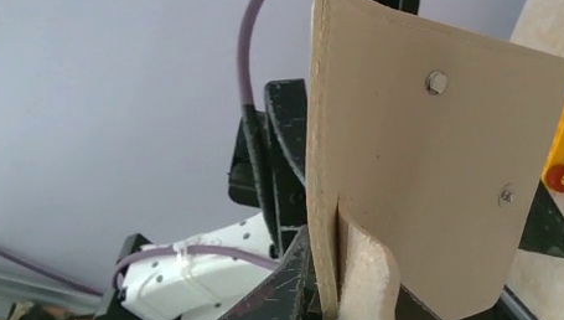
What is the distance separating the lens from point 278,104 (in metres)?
0.28

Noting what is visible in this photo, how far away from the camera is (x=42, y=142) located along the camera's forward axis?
0.77 meters

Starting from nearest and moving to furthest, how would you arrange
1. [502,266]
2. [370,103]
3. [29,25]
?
[370,103]
[502,266]
[29,25]

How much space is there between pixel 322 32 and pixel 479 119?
75mm

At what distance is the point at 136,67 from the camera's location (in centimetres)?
74.2

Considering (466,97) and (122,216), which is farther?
(122,216)

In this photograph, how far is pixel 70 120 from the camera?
2.488 ft

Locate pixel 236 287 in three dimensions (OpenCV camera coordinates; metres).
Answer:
(-0.038, 0.110, 0.472)

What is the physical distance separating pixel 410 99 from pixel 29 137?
2.361 feet

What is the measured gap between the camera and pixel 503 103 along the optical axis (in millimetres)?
168

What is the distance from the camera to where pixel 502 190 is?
17.9 cm

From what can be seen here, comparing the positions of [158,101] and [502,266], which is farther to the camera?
[158,101]

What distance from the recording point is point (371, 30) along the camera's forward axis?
0.416ft

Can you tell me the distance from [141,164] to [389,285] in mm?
727

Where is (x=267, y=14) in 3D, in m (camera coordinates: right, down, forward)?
(-0.018, -0.197, 0.733)

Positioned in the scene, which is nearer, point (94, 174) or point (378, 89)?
point (378, 89)

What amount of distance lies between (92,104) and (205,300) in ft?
1.23

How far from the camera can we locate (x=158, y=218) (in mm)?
805

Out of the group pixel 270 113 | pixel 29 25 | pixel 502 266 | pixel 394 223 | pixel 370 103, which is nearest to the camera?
pixel 370 103

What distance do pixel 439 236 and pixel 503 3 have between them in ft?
2.24

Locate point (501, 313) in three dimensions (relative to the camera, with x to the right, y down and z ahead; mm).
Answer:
(226, 158, 526)

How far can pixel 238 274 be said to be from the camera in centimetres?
46.2

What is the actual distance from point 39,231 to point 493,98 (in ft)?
2.51
